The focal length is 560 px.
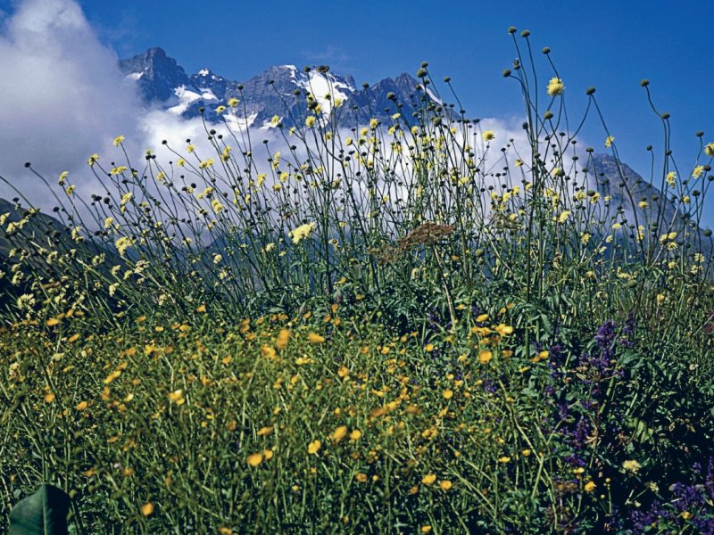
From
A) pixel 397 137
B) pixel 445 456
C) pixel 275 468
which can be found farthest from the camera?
pixel 397 137

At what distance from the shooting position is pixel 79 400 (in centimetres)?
338

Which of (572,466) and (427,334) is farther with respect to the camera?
(427,334)

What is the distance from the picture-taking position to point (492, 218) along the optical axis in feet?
15.3

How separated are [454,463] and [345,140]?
12.7 feet

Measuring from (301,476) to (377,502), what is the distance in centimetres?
35

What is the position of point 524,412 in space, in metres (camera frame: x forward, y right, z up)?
(2.90, 0.88, -0.76)

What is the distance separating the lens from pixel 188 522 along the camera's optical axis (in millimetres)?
2222

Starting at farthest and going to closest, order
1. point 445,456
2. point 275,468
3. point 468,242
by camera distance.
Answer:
point 468,242, point 445,456, point 275,468

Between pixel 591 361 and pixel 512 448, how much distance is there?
2.78 feet

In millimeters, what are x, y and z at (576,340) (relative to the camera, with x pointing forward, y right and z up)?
(3476, 1380, -458)

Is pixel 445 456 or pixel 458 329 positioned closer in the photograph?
pixel 445 456

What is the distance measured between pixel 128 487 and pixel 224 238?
411cm

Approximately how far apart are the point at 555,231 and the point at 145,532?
12.5 ft

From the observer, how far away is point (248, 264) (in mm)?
5816

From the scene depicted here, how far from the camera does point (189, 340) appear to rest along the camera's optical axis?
3565mm

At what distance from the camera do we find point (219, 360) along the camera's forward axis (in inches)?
111

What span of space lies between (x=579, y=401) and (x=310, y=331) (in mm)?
1676

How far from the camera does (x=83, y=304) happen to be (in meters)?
5.84

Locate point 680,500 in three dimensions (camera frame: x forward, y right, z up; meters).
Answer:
(2.79, 1.64, -1.18)

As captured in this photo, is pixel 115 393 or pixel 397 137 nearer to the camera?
pixel 115 393

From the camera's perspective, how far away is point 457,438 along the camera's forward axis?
2.57 metres

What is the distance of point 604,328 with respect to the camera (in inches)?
124
